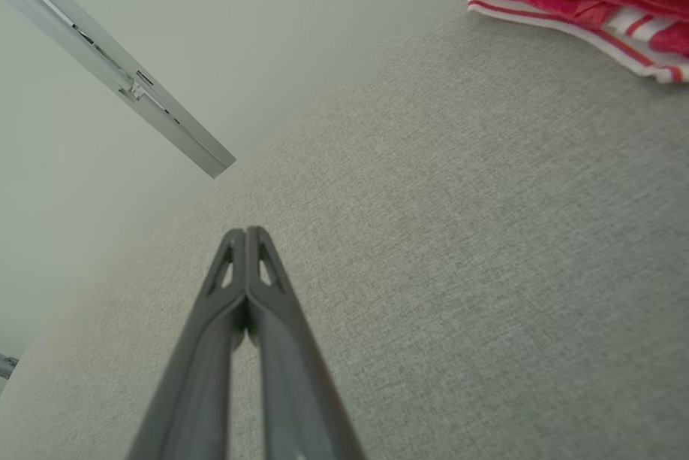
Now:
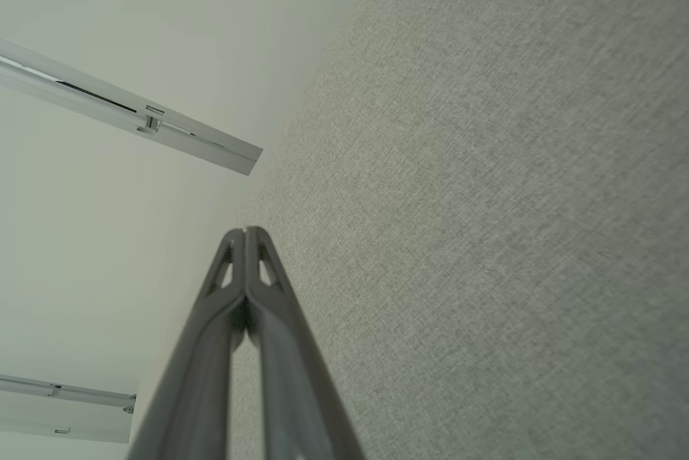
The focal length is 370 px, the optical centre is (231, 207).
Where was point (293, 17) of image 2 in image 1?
[304, 47]
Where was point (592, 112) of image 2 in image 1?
[566, 216]
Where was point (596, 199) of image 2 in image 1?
[551, 286]
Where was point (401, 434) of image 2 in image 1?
hidden
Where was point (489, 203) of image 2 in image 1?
[459, 264]
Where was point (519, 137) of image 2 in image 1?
[499, 217]
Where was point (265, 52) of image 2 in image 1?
[268, 67]
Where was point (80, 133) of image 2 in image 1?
[58, 71]
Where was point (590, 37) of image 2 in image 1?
[580, 157]
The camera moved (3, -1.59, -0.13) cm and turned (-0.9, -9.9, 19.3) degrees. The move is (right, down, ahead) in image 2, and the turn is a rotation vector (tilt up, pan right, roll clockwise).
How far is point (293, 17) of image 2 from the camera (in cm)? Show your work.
Match in image 1: (304, 47)
Lens distortion: small
Corrected for the turn = (304, 47) rotated by (0.9, 9.9, -19.3) degrees = (311, 7)
Parallax in x = 311 - 293 = 18 px
Pixels from centre = 311 - 231 = 80 px
Depth = (focal length * move right - pixels from centre * move ahead) / parallax = (370 * 3 - 80 * (-0.13)) / 18 = (1110 - (-10.4)) / 18 = 1120.4 / 18 = 62.2 cm
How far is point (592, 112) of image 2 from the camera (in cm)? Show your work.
Match in image 1: (566, 216)
Lens distortion: too large to triangulate
Depth: about 12.9 cm
